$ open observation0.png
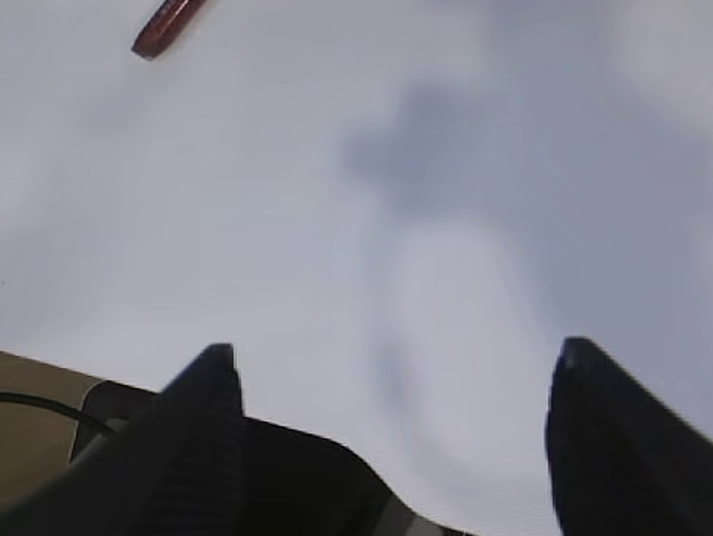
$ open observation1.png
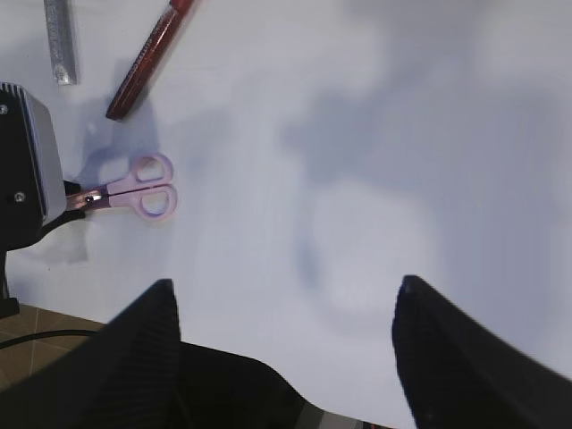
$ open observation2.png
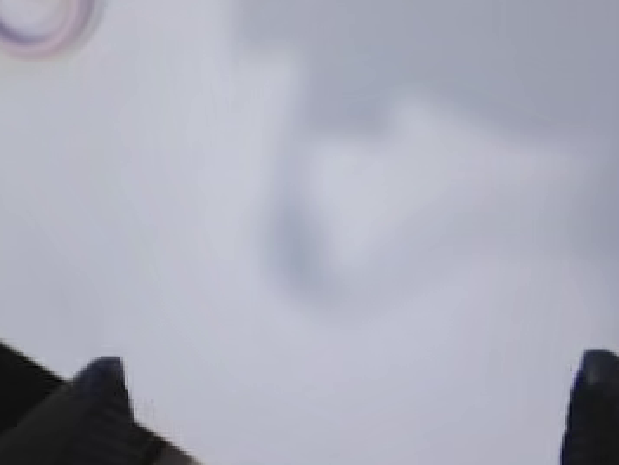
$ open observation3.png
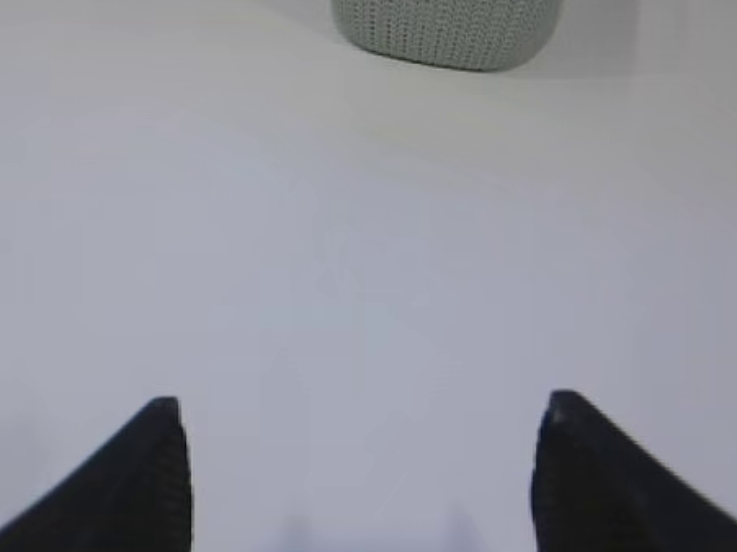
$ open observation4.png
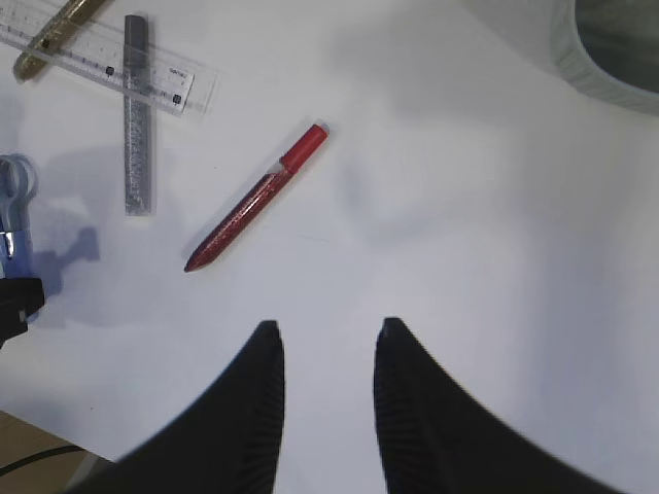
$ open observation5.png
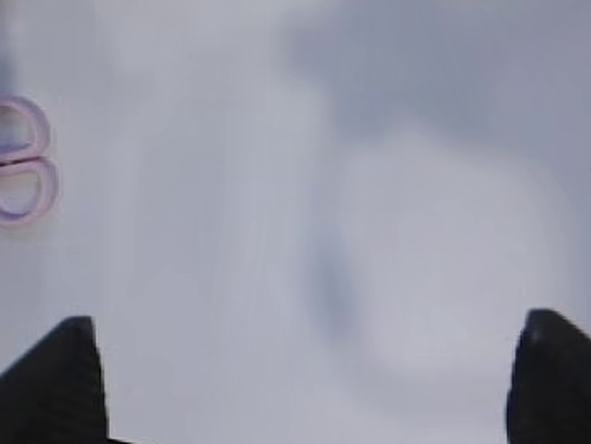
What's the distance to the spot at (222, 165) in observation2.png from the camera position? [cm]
24.2
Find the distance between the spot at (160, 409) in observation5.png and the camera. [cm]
33.7
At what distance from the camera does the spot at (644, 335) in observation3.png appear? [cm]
39.4
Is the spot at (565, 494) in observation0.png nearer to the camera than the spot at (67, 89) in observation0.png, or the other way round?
spot at (565, 494) in observation0.png
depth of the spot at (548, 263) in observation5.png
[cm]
29.7
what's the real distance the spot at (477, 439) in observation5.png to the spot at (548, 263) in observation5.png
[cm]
7.0
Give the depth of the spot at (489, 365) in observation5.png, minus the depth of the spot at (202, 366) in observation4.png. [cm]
-5.0
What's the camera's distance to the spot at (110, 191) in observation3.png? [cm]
42.0
